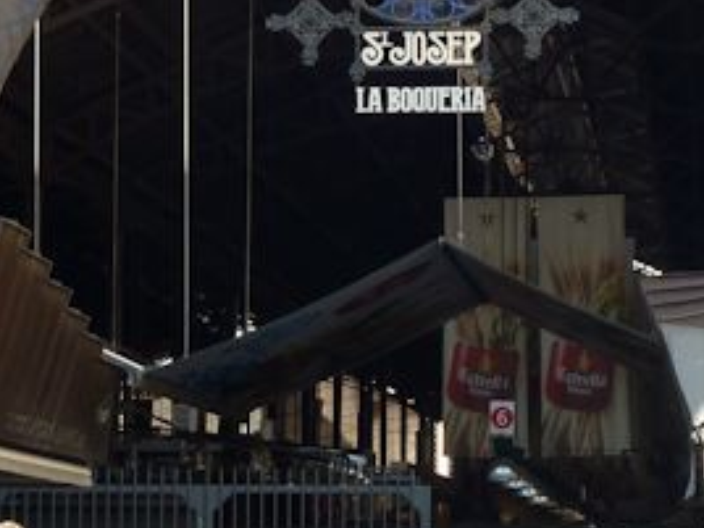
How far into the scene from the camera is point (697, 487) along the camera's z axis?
82.0 ft

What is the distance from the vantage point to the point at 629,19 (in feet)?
131

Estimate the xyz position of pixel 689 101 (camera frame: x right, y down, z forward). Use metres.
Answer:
(4.73, -2.28, 43.56)

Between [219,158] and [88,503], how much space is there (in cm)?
1668

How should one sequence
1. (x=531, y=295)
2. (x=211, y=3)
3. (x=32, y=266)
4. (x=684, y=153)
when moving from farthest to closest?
(x=684, y=153), (x=211, y=3), (x=531, y=295), (x=32, y=266)

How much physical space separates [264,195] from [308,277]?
20.5 ft

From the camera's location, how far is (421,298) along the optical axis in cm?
3195

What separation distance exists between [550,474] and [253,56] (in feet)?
21.4

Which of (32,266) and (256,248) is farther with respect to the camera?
(256,248)

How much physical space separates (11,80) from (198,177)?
26.4ft

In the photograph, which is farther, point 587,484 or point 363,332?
point 587,484

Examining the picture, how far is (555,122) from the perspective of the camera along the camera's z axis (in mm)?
44511

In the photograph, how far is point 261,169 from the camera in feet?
152

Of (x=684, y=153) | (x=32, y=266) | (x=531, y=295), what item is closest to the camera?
(x=32, y=266)

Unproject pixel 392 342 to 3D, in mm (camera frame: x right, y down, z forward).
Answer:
(440, 851, 33723)

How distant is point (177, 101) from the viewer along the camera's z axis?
1630 inches

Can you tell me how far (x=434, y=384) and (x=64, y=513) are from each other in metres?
35.3

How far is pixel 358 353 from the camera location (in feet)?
109

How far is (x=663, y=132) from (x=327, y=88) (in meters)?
5.37

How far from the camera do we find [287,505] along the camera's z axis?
28.5m

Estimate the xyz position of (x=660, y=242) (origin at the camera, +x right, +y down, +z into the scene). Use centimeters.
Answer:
(529, -36, 5330)

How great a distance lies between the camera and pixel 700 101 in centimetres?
4346

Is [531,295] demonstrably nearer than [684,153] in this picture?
Yes
